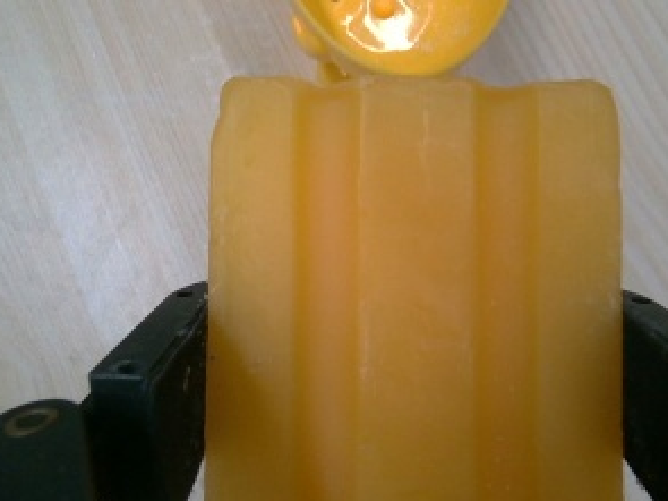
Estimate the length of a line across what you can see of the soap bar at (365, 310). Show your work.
Physical size ≈ 6.6 cm
Edge pixels: (209, 310), (621, 310)
Size in pixels = 621 - 209 = 412 px
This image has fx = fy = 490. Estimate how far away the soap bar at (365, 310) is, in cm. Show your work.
Distance from the camera = focal length · physical size / size in pixels = 490 · 6.6 / 412 = 7.8 cm
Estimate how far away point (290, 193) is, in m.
0.08
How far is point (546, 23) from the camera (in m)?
0.20
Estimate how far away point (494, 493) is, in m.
0.08
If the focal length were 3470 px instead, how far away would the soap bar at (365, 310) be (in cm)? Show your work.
Distance from the camera = focal length · physical size / size in pixels = 3470 · 6.6 / 412 = 55.6 cm
